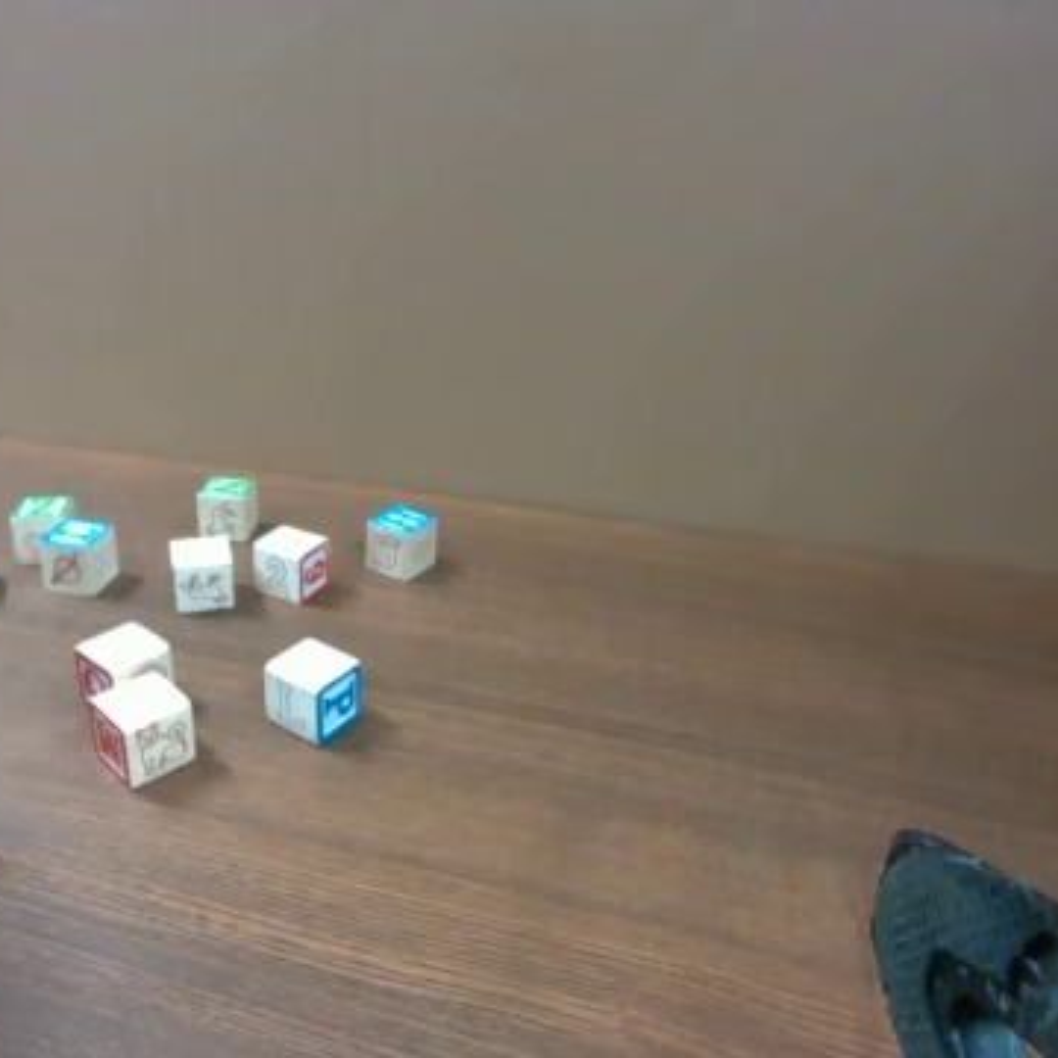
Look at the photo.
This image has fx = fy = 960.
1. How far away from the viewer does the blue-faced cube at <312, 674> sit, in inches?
I'd say 15.7 in.
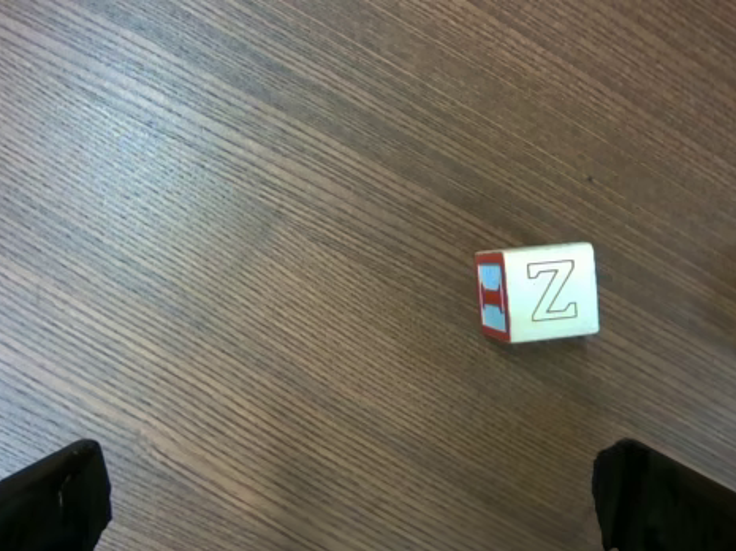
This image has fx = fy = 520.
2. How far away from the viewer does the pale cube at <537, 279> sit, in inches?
I'd say 6.4 in.
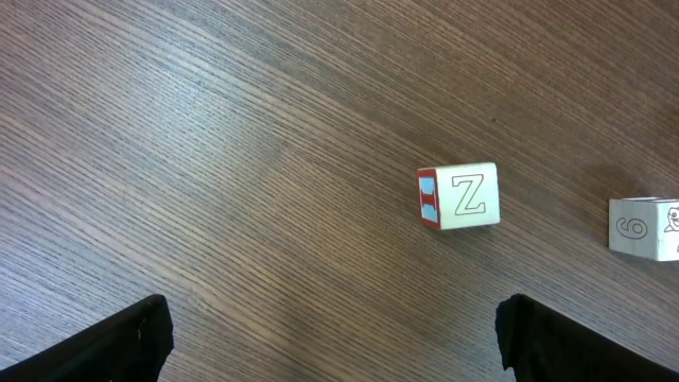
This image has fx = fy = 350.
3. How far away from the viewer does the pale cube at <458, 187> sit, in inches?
I'd say 6.4 in.
